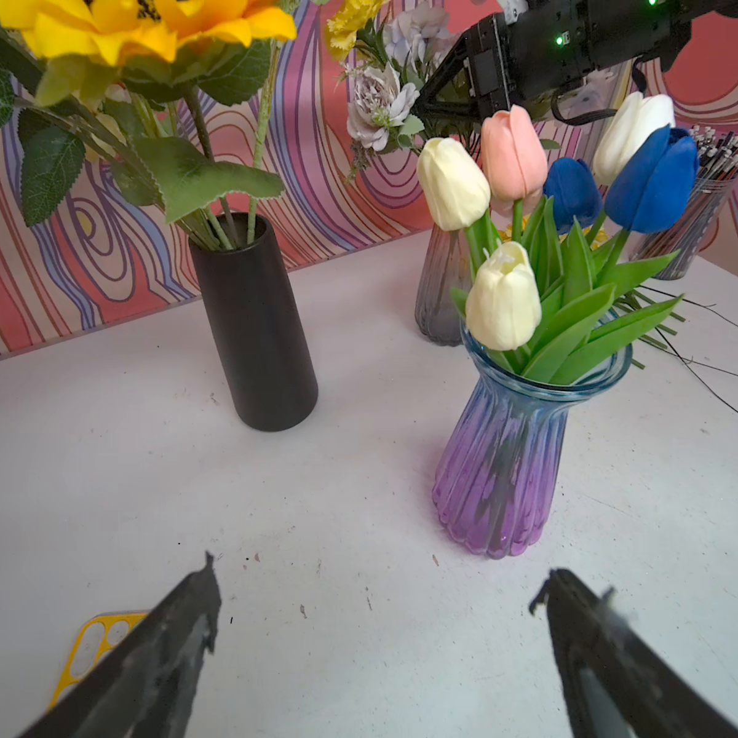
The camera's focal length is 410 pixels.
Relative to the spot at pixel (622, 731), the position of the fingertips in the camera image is higher.
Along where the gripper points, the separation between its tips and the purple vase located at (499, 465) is 17 cm.
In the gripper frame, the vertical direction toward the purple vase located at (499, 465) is down.
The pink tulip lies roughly 21 cm from the fingertips.
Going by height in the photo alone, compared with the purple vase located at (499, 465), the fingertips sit lower.
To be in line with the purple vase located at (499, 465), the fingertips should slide 9 cm right.
